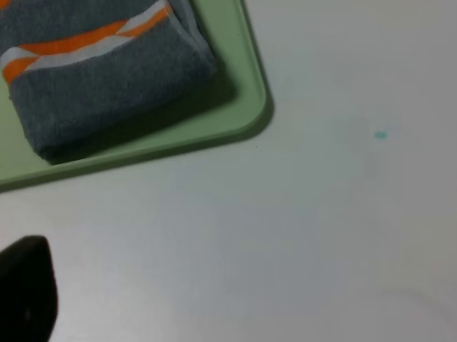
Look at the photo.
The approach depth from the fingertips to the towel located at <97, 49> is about 32.7 centimetres.
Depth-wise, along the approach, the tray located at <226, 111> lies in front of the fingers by 30.3 centimetres.
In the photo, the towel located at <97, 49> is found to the left of the gripper.
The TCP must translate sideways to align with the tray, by 1.6 centimetres to the left.
